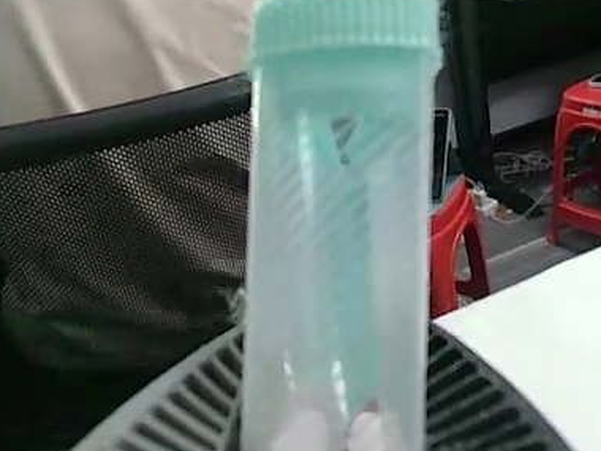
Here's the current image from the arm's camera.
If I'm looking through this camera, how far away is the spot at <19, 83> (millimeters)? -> 630 mm.
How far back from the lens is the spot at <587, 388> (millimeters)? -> 373 mm.
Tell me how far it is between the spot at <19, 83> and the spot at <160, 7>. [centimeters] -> 13.9 cm.
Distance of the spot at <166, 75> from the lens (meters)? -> 0.642 m.
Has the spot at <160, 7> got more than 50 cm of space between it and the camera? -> Yes.
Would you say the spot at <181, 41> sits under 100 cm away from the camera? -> Yes.
